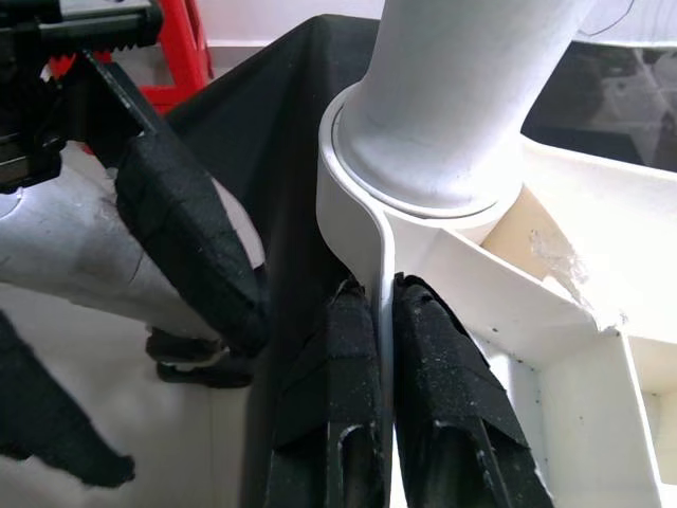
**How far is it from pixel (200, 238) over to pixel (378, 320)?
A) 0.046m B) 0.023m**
A

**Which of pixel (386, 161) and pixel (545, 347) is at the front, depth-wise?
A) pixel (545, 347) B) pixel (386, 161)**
B

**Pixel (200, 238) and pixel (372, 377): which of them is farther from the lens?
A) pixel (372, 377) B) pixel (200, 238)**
B

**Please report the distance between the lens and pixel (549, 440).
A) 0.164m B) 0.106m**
A

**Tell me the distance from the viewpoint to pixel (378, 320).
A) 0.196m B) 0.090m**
B

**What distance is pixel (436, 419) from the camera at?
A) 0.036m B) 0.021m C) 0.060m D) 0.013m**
C

